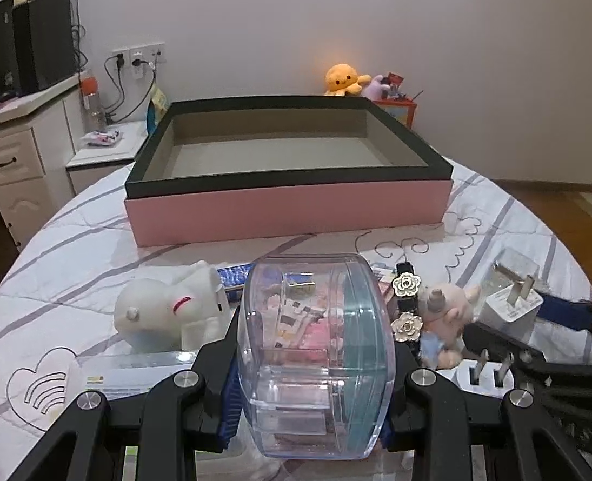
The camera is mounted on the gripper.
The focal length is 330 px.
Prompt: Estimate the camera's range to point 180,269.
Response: 23.2 centimeters

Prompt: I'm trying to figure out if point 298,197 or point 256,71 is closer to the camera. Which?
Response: point 298,197

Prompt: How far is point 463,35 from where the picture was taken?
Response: 122.1 centimeters

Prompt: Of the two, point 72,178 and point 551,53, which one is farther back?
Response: point 551,53

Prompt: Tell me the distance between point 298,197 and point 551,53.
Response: 209.4 centimeters

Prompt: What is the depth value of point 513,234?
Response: 27.8 centimeters

